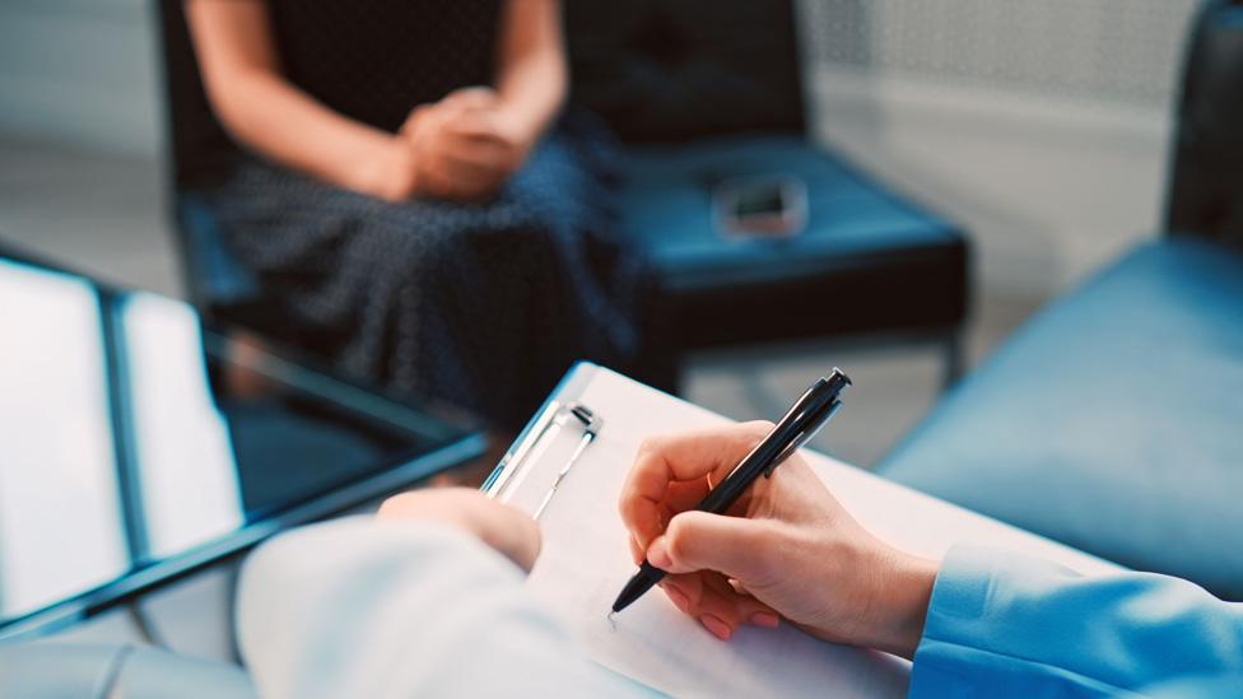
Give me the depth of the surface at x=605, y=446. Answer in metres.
Depth: 0.964 m.
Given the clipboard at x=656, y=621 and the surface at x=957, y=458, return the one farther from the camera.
That's the surface at x=957, y=458.
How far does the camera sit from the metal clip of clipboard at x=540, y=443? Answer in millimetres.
The camera is 941 mm from the metal clip of clipboard at x=540, y=443.
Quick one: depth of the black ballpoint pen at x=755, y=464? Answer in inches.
That's 34.8 in.
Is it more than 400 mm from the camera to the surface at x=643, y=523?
yep
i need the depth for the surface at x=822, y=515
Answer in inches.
35.5 in from the camera.
